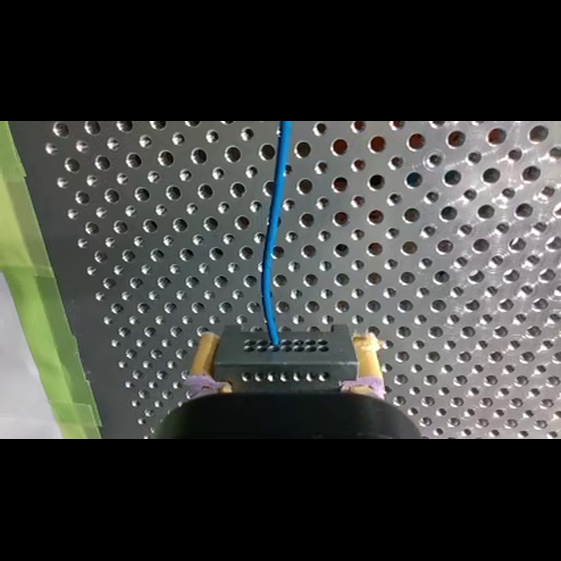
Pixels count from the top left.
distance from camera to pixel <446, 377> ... 280 millimetres.
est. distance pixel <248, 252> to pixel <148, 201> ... 68 millimetres.
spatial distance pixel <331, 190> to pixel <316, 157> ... 20 millimetres.
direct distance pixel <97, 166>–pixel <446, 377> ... 266 millimetres.
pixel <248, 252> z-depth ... 258 millimetres.
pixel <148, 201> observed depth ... 245 millimetres.
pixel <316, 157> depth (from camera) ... 221 millimetres.
